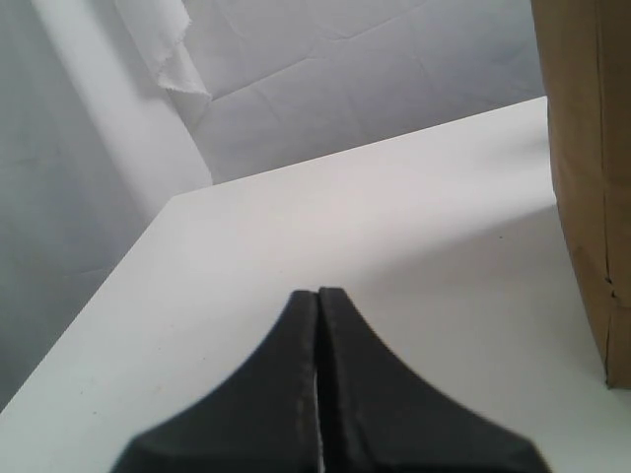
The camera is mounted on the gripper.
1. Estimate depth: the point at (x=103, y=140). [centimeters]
74.9
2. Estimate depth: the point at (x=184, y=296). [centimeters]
51.4
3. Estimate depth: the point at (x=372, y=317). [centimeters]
38.7
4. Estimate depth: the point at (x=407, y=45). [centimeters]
72.1
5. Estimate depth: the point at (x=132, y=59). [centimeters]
72.7
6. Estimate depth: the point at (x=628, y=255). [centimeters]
24.0
